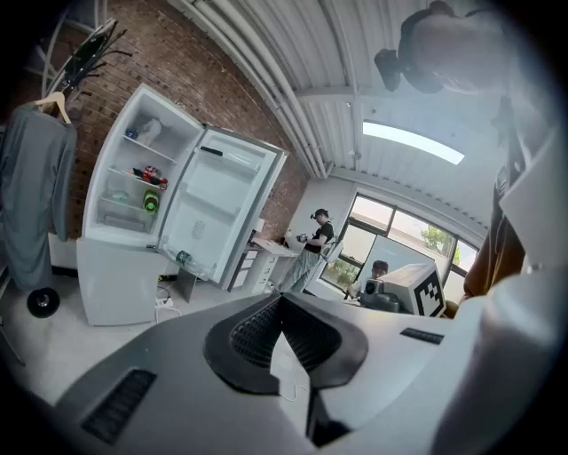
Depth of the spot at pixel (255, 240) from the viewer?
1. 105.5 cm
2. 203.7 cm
2

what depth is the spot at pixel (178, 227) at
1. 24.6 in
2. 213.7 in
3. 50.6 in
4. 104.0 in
1

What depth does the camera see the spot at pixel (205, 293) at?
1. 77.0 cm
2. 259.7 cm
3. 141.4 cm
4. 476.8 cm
3

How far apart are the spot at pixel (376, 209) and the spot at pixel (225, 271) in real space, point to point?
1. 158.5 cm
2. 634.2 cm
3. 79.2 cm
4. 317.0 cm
4

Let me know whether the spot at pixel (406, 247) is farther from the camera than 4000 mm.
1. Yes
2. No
2

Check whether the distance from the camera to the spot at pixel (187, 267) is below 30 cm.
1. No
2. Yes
1

